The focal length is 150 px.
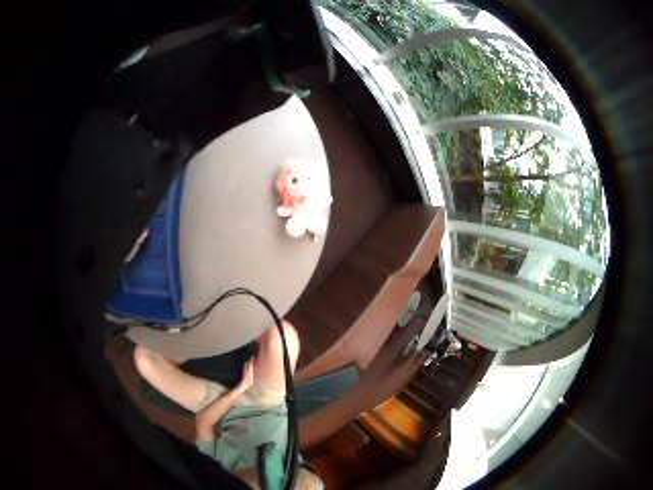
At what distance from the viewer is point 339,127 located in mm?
961

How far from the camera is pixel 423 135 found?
1.052 m

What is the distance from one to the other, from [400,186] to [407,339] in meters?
3.081

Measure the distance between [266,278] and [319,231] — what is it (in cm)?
20.1

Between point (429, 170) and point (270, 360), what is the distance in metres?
1.676

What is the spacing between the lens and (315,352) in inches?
26.75

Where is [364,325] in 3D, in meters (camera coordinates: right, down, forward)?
(0.182, 0.495, 0.768)

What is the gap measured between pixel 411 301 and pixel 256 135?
2.566 meters

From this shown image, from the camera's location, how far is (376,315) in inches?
31.96

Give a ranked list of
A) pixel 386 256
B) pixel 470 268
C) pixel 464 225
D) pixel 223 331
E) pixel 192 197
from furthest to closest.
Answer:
pixel 470 268 > pixel 464 225 > pixel 386 256 > pixel 223 331 > pixel 192 197

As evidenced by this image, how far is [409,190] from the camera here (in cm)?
123.2

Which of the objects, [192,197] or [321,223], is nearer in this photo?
[192,197]

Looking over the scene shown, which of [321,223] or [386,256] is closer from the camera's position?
[321,223]

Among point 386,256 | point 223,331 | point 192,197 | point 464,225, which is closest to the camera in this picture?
point 192,197

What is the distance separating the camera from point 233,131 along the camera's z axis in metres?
0.291

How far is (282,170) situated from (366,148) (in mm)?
986

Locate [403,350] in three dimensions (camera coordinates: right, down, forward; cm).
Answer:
(154.9, 246.5, 264.3)

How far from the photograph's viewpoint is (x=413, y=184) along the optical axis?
1.134 meters

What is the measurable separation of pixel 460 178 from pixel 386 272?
121.4 cm

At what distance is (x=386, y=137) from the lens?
965mm

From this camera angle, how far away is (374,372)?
7.636 feet

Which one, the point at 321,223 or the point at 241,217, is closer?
the point at 241,217

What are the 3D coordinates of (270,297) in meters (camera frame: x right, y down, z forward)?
(-0.179, 0.179, 0.417)
